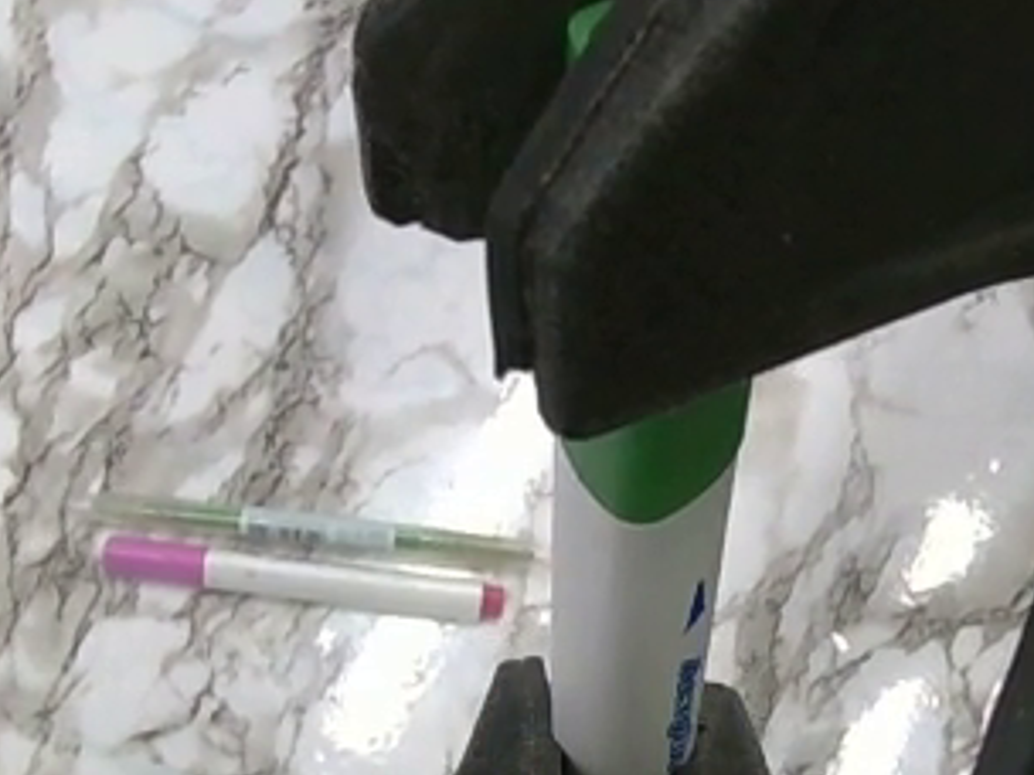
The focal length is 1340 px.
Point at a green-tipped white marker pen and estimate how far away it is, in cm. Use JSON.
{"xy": [641, 491], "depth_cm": 9.1}
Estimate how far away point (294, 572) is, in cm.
41.9
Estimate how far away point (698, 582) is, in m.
0.101
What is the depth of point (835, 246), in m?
0.070
